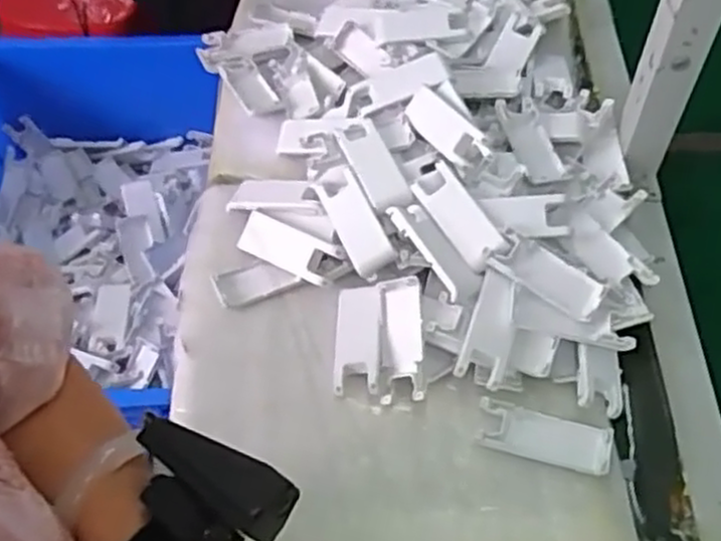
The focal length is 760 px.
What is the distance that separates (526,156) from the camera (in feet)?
2.359

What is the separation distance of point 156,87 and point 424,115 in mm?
452

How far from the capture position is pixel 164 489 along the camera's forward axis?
0.318 metres

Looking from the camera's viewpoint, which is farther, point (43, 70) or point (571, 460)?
point (43, 70)

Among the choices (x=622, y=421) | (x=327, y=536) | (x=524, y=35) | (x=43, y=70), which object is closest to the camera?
(x=327, y=536)

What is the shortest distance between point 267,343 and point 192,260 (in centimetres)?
12.4

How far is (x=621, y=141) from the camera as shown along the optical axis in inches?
28.71

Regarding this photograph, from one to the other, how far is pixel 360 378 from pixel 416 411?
54 millimetres

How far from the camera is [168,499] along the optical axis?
315mm

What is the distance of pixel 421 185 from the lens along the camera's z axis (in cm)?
67.7

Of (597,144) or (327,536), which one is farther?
(597,144)

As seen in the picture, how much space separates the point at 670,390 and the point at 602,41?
0.437 meters

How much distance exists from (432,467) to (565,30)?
537 millimetres

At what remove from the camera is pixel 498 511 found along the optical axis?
56.5cm

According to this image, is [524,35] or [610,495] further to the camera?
[524,35]

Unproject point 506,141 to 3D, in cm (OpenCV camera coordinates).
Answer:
(14.0, -12.4, 72.5)

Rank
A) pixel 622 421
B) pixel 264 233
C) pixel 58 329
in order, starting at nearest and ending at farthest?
1. pixel 58 329
2. pixel 622 421
3. pixel 264 233

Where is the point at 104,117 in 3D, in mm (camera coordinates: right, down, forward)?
(-353, -211, 1044)

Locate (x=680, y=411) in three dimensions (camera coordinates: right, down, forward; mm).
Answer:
(258, 114, 610)

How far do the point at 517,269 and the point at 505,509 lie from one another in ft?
0.631

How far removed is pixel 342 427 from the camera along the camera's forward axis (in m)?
0.613

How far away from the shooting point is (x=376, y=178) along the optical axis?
0.686 meters

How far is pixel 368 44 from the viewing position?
2.651 ft
